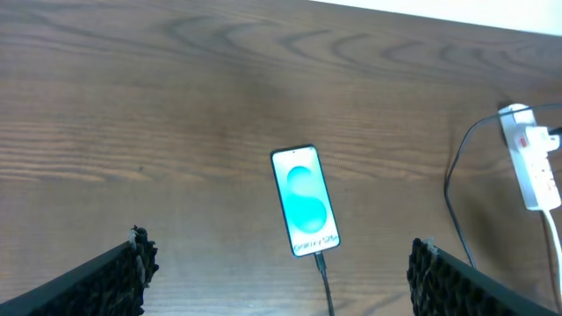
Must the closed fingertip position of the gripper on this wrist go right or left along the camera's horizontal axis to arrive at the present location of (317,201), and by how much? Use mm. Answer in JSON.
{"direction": "right", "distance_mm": 52}

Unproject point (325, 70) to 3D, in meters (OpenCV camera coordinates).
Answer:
(0.075, -0.156, 0.509)

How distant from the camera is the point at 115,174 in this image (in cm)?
38.9

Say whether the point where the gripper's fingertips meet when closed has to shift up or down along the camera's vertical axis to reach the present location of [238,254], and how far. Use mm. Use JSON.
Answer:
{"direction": "down", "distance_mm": 100}

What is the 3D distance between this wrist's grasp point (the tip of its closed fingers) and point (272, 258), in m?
0.328

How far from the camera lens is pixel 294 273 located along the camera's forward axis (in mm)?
405

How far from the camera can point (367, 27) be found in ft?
1.829

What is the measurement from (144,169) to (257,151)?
163mm

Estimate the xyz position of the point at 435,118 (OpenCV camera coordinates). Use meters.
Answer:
(0.286, -0.076, 0.535)

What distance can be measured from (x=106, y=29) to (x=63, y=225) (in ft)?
0.975

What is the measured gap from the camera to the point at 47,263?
1.133 ft

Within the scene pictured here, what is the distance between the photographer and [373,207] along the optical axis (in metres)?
0.459

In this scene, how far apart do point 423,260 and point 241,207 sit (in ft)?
1.116

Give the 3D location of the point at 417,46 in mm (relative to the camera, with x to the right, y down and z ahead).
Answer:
(272, -227, 574)

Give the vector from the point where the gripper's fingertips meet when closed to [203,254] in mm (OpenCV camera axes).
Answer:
(-108, 97, 291)

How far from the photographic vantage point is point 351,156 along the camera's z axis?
18.68 inches

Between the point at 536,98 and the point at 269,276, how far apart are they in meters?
0.675

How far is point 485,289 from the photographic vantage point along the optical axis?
0.065 m

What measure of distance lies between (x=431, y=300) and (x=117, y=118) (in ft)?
1.448

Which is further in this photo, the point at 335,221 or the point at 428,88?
the point at 428,88

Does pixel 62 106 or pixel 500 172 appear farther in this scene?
pixel 500 172

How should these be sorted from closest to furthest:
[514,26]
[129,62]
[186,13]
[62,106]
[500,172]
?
[62,106] < [129,62] < [186,13] < [500,172] < [514,26]

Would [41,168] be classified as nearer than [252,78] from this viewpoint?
Yes

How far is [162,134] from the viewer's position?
41.6 cm

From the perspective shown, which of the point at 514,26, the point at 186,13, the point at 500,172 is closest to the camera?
the point at 186,13

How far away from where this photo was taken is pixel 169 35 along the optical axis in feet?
1.510

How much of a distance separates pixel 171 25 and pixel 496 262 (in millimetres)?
676
